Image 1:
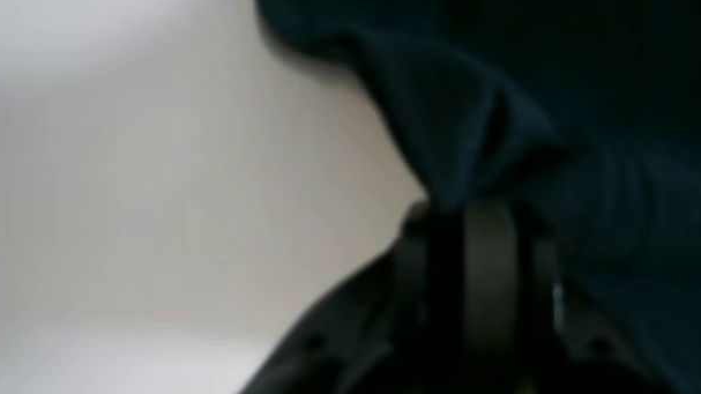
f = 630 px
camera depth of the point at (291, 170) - 18.0 cm
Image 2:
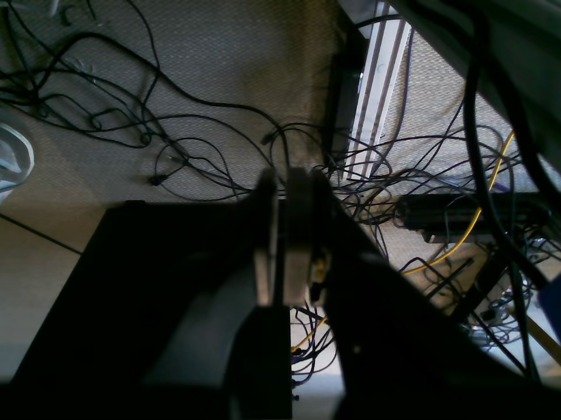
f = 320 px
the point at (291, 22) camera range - 57.9 cm
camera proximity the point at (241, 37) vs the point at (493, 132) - the point at (241, 37)
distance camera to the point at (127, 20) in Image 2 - 58.8 cm
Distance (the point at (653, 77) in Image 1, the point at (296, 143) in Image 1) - 10.1 cm
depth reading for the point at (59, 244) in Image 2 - 95.8 cm
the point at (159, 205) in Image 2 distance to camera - 85.2 cm
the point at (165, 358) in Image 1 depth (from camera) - 18.1 cm
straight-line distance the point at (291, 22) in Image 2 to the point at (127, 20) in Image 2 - 30.1 cm
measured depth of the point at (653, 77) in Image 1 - 17.1 cm
